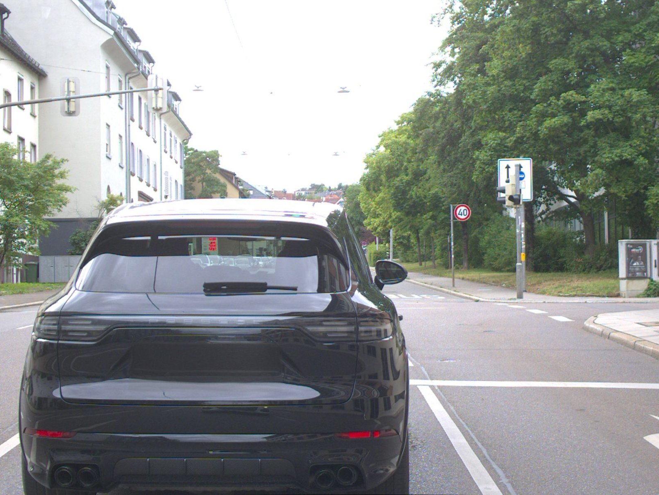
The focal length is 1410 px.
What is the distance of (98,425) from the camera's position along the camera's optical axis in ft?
21.3

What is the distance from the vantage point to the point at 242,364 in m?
6.44

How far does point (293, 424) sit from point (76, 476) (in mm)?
1042

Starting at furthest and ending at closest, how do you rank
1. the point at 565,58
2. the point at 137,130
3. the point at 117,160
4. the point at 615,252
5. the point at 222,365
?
1. the point at 137,130
2. the point at 117,160
3. the point at 615,252
4. the point at 565,58
5. the point at 222,365

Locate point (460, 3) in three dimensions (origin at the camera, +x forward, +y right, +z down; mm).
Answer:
(54349, 5043, -9351)

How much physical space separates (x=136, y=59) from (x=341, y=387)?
227 ft

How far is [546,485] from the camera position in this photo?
8499 millimetres

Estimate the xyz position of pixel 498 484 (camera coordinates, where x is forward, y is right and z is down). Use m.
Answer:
(8.49, 1.01, 1.41)

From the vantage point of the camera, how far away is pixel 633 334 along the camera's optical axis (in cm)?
1962

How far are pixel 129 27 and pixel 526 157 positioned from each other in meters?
38.0

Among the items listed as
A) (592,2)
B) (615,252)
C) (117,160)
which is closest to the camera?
(592,2)

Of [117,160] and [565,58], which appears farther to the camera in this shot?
[117,160]

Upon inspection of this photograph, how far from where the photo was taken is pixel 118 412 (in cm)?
642

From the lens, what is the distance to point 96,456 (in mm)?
6503

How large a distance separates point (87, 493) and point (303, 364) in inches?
46.8

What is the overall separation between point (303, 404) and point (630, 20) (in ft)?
128

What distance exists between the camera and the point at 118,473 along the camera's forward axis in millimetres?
6478

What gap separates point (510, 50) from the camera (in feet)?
153

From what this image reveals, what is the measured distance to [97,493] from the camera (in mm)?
6543

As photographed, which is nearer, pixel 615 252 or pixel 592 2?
pixel 592 2

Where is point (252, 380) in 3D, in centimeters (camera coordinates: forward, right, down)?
(643, -35, 60)

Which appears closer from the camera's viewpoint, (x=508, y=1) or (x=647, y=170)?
(x=647, y=170)

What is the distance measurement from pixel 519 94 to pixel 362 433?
38028 millimetres
